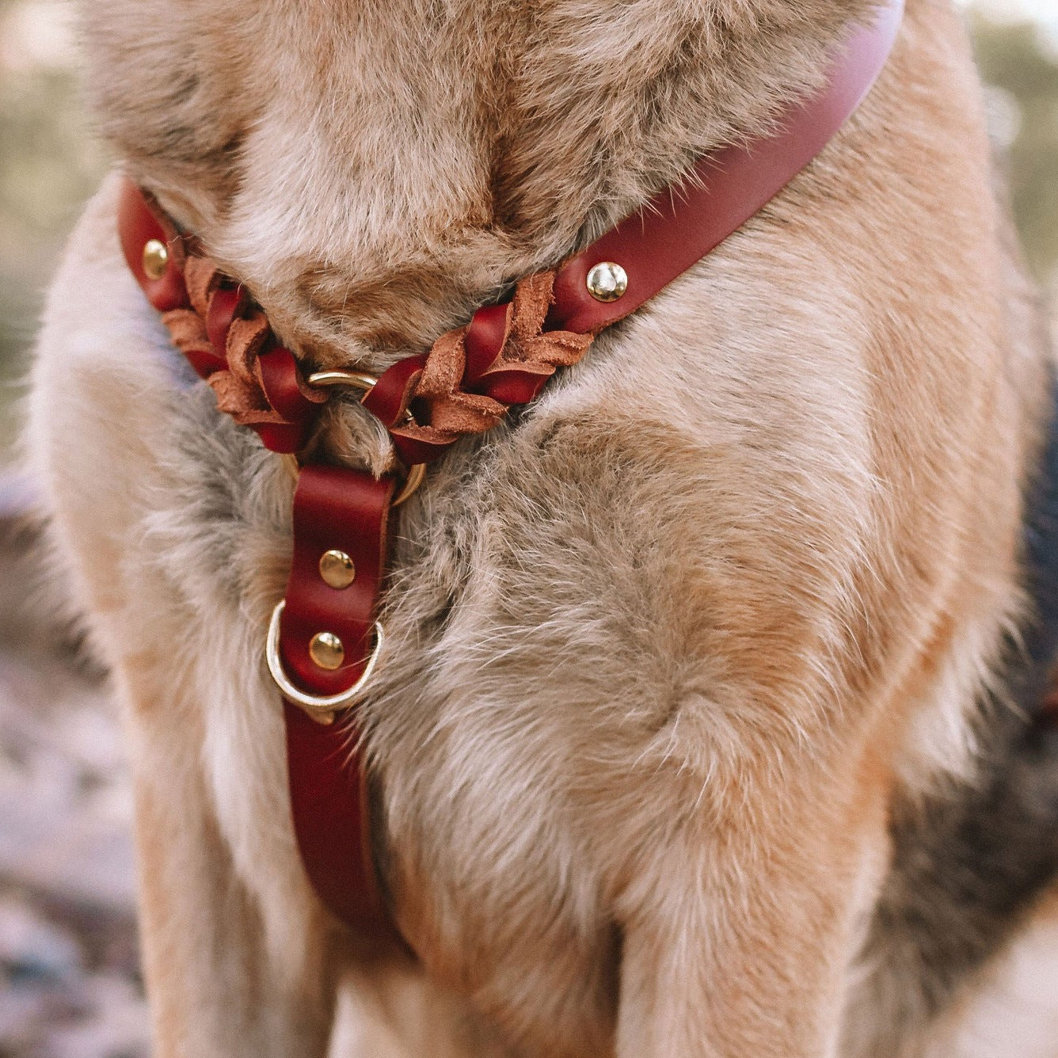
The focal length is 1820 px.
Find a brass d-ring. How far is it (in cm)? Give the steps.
Pixel: (315, 701)
Opposite edges: (264, 651), (359, 694)
Span in the image = sqrt((359 - 264)^2 + (694 - 651)^2) = 104 px
Physical span ≈ 2.7 cm
Distance from the camera = focal length * physical span / span in the image = 1820 * 2.7 / 104 = 47.2 cm
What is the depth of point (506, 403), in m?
0.44
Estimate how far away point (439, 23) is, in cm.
43.7
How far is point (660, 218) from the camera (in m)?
0.44
